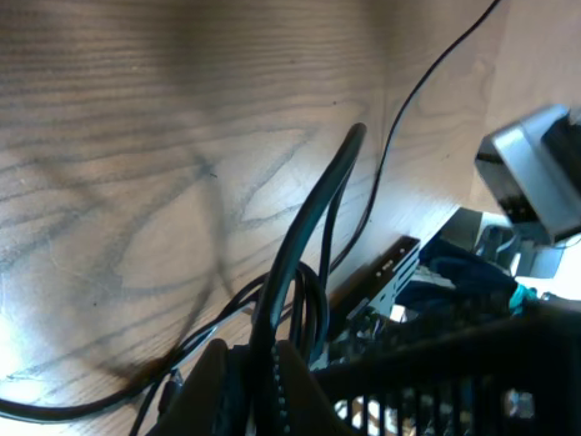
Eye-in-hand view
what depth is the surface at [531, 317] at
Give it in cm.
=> 9.8 centimeters
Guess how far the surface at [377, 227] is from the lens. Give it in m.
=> 0.502 meters
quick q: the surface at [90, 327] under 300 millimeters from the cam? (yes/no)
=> yes
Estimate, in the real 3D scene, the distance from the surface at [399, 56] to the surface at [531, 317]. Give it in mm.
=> 373 millimeters
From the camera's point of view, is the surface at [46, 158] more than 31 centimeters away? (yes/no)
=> no
